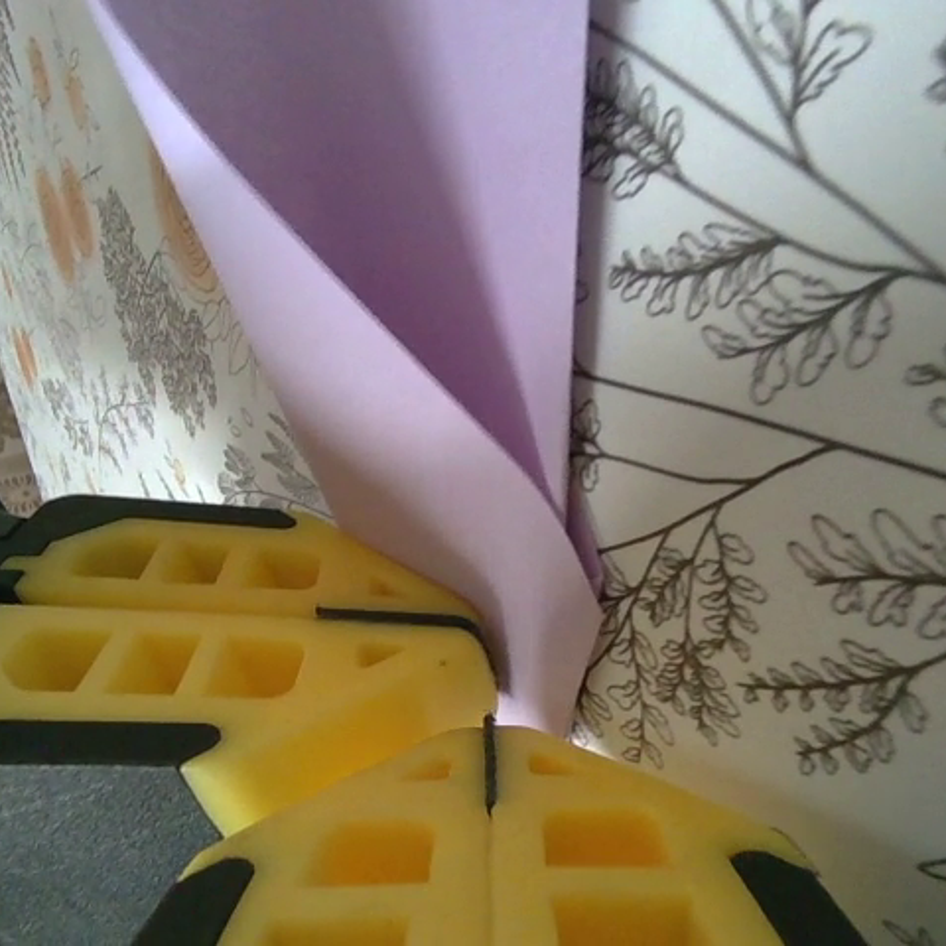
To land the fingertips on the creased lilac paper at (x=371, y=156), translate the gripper 1.3cm to the left, 6.8cm up and 2.0cm forward.
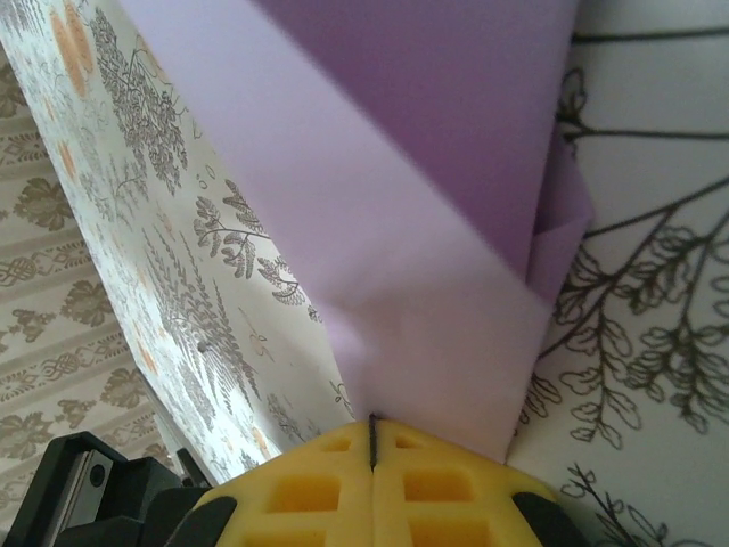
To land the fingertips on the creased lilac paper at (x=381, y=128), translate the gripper 0.1cm to the right, 6.4cm up and 0.7cm back.
